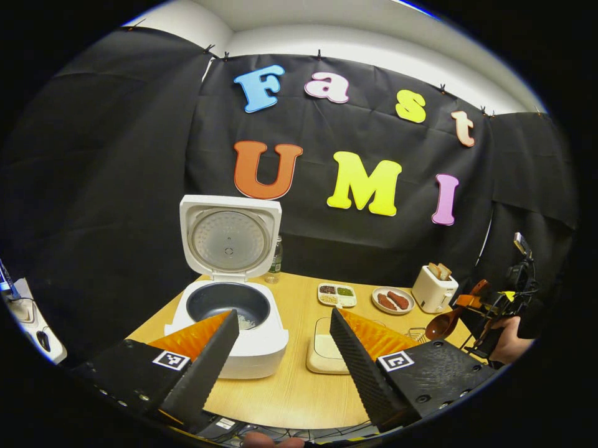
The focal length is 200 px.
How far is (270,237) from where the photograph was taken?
1.495 ft

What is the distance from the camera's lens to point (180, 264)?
85.0 cm

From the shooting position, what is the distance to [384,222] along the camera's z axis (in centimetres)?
83.4

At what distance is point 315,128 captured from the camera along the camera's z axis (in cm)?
78.6

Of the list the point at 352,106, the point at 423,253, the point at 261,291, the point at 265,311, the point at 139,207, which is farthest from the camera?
the point at 423,253

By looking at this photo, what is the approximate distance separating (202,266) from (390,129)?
3.133 feet

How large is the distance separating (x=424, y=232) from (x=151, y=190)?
1244 millimetres

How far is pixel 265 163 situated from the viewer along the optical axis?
0.825 meters

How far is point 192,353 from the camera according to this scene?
0.070 m

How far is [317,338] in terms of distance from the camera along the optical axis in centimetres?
39.8

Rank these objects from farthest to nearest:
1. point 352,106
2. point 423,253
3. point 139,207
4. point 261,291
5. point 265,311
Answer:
point 423,253 → point 352,106 → point 139,207 → point 261,291 → point 265,311

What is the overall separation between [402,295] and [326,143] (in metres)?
0.790

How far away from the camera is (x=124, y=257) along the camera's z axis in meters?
0.555

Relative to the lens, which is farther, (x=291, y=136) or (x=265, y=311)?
(x=291, y=136)

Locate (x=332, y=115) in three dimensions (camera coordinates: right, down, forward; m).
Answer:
(0.156, -0.558, 0.764)

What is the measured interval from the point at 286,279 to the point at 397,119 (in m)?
0.965

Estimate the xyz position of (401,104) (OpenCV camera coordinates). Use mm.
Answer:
(509, -662, 704)

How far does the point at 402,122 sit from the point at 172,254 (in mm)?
1311

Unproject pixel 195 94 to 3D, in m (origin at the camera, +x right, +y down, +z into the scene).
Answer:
(-0.507, -0.746, 0.684)

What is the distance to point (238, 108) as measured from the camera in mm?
770

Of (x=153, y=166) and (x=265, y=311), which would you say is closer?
(x=265, y=311)

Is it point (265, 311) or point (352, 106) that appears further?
point (352, 106)

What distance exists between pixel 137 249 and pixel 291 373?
767 millimetres
